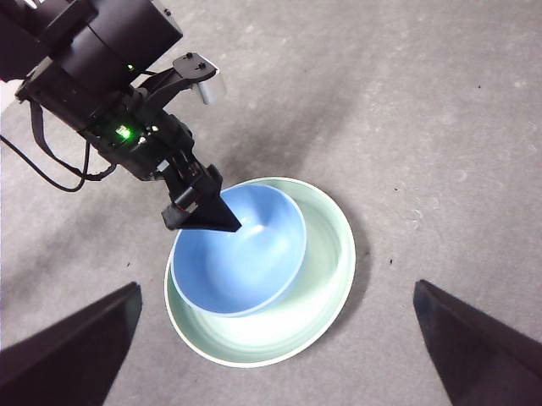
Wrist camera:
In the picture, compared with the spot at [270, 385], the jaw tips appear higher.
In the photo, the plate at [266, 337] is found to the left of the gripper.
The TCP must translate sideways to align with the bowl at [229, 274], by 5.1 centimetres left.
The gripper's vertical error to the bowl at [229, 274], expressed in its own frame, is 14.4 centimetres down.
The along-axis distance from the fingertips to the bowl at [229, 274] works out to 24.1 centimetres.
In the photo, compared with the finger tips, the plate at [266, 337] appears lower.
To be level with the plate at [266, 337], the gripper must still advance 18.7 centimetres.
